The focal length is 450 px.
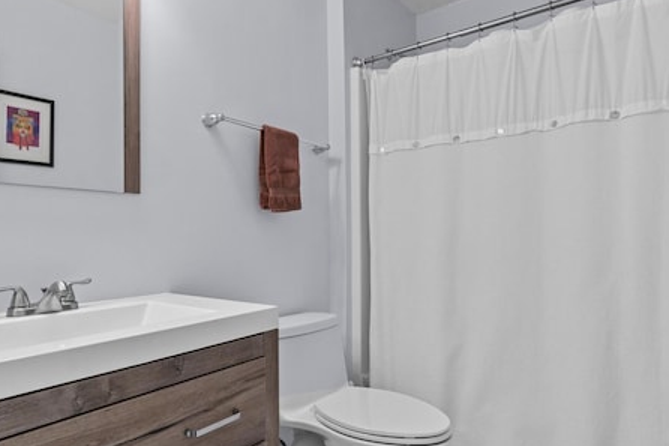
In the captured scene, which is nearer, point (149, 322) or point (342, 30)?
point (149, 322)

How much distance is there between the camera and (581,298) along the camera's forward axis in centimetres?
155

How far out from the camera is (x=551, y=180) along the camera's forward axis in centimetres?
164

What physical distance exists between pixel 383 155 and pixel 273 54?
62cm

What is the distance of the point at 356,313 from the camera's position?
2.09 meters

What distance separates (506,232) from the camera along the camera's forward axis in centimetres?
172

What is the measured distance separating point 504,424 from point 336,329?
729 mm

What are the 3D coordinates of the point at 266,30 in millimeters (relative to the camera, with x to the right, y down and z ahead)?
(-276, -765, 1873)

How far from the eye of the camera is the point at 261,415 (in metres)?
1.03

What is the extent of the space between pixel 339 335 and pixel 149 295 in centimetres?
81

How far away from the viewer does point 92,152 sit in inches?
50.1

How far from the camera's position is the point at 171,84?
1488mm

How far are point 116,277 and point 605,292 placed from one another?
157cm

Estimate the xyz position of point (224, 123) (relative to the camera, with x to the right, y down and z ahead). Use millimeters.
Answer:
(-399, -352, 1653)

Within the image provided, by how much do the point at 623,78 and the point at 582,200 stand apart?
40 cm

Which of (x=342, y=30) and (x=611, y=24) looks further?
(x=342, y=30)

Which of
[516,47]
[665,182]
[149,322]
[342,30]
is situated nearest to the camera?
[149,322]

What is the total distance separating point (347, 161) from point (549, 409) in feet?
4.32

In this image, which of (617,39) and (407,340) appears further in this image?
(407,340)

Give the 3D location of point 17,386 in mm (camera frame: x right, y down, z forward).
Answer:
(-464, 240, 636)

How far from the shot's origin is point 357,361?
81.3 inches

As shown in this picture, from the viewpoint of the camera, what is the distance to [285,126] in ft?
6.35

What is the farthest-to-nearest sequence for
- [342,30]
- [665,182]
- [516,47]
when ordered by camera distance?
[342,30]
[516,47]
[665,182]
